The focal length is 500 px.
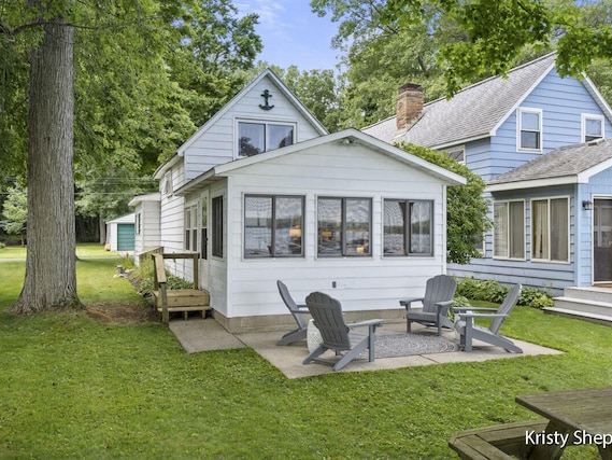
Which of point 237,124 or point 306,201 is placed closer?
point 306,201

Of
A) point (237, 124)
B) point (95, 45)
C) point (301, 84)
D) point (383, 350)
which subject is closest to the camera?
point (383, 350)

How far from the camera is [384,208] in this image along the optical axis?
30.6 feet

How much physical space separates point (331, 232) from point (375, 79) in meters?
24.4

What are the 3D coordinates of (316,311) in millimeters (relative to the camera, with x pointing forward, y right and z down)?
(6390, 138, 1049)

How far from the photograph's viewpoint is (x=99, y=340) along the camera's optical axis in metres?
7.72

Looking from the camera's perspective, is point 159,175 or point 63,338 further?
point 159,175

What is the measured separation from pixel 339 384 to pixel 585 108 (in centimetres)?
1351

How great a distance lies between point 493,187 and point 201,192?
772 centimetres

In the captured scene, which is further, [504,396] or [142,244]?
[142,244]

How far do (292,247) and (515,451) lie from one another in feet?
19.0

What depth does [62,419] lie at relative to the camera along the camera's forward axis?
4497 millimetres

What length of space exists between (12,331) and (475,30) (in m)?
8.19

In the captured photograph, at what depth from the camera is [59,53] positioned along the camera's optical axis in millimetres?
9379

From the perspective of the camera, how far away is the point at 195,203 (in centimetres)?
1180

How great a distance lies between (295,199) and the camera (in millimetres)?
8783

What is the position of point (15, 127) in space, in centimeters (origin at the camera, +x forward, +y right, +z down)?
(1185, -688, -242)

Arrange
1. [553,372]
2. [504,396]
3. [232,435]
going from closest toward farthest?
[232,435]
[504,396]
[553,372]

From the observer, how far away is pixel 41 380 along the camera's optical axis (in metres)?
5.66

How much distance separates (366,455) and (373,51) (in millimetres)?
30365

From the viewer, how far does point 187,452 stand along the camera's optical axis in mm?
3845

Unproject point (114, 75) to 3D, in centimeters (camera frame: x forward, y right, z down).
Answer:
(1199, -459, -369)

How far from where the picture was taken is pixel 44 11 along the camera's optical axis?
840 cm
